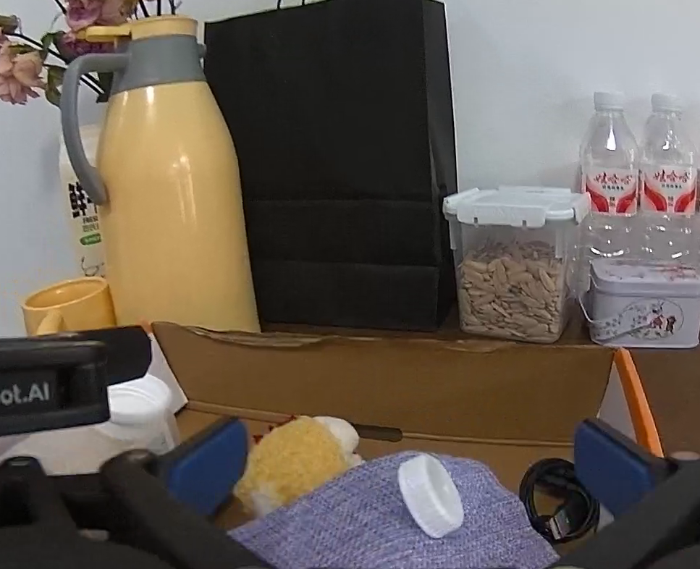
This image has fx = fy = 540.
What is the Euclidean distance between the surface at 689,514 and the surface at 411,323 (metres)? 0.452 m.
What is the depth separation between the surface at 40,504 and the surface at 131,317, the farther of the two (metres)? 0.388 m.
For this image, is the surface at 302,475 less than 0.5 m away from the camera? Yes.
